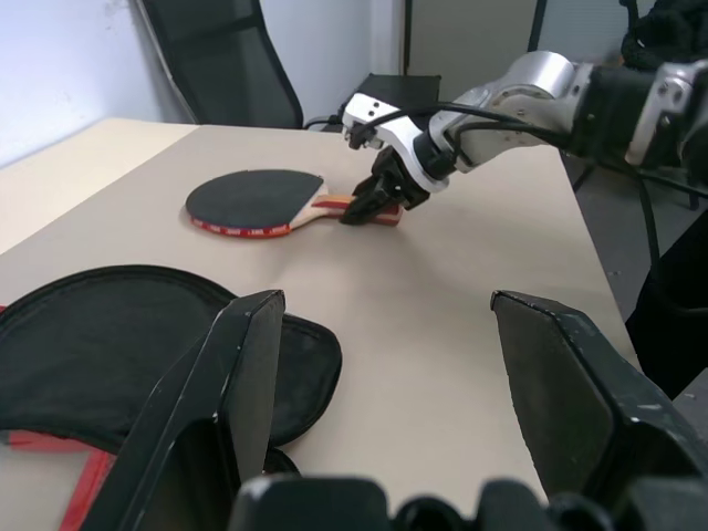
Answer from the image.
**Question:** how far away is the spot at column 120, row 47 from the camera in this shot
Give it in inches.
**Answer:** Maybe 29.7 inches.

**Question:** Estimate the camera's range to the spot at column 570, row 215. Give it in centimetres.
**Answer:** I'd estimate 46.3 centimetres.

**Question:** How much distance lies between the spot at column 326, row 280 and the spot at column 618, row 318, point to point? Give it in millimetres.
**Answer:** About 234 millimetres.

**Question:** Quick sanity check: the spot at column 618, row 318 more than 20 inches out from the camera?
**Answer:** No

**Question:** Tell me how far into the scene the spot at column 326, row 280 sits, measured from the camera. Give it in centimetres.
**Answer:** The depth is 38.4 centimetres.

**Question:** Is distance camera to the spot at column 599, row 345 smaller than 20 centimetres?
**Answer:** Yes

